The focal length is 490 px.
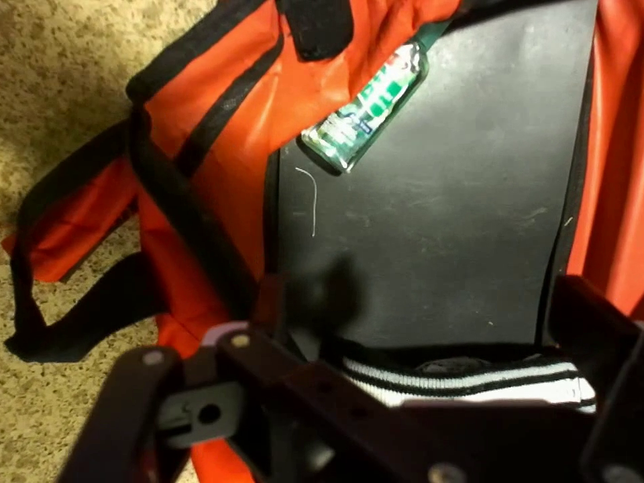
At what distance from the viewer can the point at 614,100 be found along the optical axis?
336 millimetres

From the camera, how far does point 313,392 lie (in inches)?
3.53

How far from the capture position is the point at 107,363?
33.7 cm

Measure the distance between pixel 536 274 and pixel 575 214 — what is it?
52mm

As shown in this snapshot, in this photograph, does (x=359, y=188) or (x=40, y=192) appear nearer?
(x=40, y=192)

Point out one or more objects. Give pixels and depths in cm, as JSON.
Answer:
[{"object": "dark bottom panel", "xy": [453, 228], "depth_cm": 34.6}, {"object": "green bottle", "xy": [365, 111], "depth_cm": 29.4}, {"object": "red bag", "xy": [640, 161], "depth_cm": 32.8}]

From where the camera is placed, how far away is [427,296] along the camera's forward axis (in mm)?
357

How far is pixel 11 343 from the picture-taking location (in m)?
0.25

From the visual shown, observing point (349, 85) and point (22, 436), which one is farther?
point (22, 436)

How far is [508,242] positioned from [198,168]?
22.2cm

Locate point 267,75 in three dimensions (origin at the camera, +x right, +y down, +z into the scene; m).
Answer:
(-0.030, -0.091, 0.271)

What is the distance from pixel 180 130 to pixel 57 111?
9.3 cm

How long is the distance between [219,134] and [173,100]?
0.03 meters

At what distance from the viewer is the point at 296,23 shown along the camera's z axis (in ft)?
0.88

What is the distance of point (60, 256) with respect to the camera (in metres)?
0.29

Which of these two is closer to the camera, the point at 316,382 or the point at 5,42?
the point at 316,382

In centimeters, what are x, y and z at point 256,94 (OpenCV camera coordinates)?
(-3.6, -8.1, 27.3)

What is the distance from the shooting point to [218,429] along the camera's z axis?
115 mm
